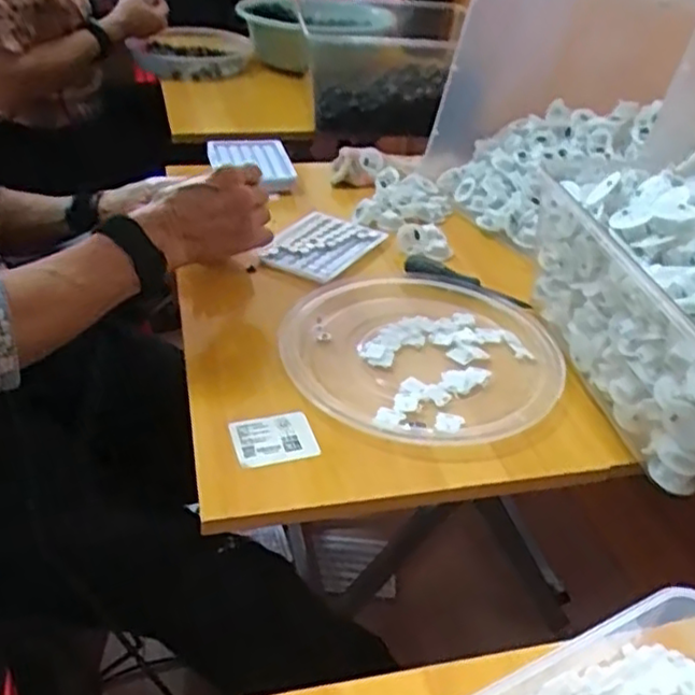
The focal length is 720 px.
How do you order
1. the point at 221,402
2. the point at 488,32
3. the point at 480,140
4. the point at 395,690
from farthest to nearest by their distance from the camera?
1. the point at 480,140
2. the point at 488,32
3. the point at 221,402
4. the point at 395,690

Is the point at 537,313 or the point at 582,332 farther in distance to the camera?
the point at 537,313

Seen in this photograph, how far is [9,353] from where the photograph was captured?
448mm

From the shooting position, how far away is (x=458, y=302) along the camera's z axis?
70.8cm

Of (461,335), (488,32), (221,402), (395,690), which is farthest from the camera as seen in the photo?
(488,32)

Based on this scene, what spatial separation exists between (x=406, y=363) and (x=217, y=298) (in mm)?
224

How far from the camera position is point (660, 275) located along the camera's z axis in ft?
1.600

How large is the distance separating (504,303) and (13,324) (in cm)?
44.4

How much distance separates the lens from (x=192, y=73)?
139.0 centimetres

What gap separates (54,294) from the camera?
0.464 m

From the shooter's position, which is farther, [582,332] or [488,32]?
[488,32]

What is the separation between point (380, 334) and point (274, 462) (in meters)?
0.177

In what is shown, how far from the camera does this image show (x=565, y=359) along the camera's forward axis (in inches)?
24.09

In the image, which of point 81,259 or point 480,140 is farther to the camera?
point 480,140

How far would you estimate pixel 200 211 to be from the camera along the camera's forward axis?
1.874 feet

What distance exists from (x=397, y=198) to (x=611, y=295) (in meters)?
0.391

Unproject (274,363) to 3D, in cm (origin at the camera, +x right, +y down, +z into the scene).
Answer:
(-5.9, 1.3, 58.6)

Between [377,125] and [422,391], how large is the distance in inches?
25.25

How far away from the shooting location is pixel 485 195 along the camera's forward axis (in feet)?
2.895

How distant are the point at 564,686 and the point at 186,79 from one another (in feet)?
4.288

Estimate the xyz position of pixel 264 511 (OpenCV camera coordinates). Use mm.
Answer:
(-54, 107, 470)

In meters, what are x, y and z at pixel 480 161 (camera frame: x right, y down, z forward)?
(0.171, -0.239, 0.926)

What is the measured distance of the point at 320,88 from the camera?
46.31 inches
